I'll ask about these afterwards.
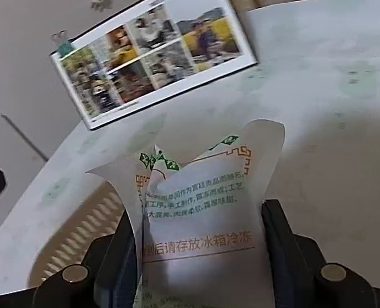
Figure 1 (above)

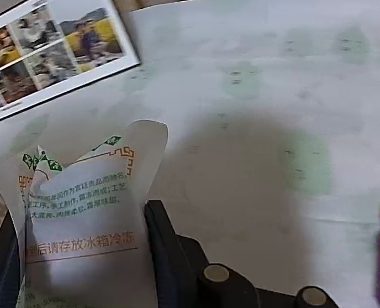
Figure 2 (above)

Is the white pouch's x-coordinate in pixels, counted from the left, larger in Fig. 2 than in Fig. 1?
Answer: No.
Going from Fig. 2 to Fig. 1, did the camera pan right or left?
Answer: Left.
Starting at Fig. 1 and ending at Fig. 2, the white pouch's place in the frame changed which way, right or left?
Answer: Left.
